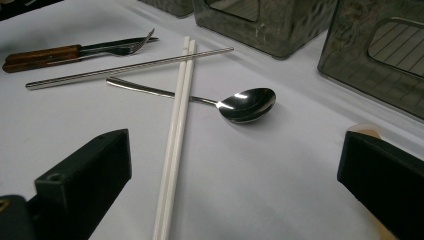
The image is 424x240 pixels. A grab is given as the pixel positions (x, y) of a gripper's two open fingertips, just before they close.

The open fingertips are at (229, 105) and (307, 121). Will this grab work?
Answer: No

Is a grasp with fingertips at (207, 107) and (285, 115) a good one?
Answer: No

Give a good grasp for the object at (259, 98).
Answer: [[235, 142], [252, 85]]

